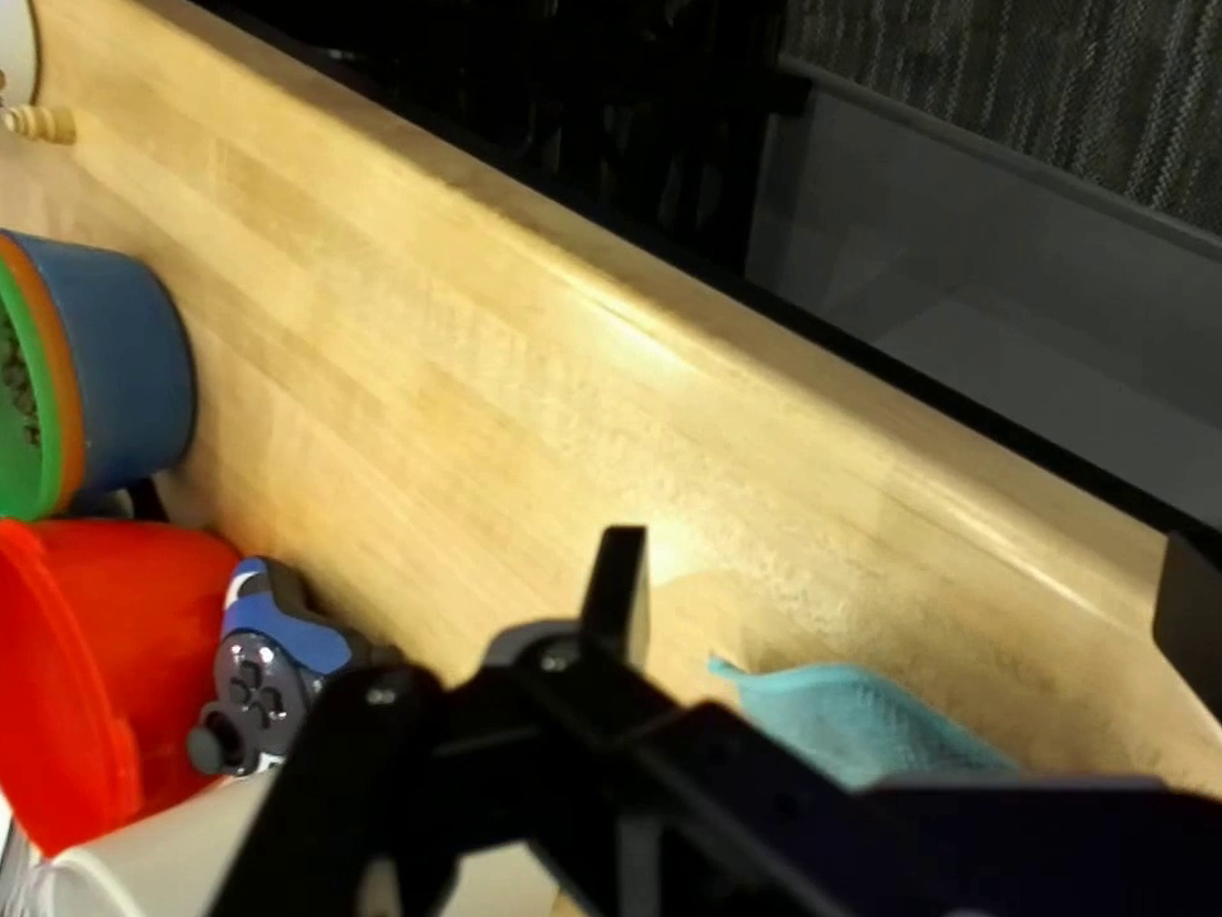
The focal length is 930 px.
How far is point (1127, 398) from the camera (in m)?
1.178
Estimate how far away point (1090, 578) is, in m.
0.188
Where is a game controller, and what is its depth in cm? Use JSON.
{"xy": [284, 647], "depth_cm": 31.6}
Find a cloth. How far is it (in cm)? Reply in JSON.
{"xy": [833, 711], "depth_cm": 21.0}
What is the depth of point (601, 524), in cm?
26.8
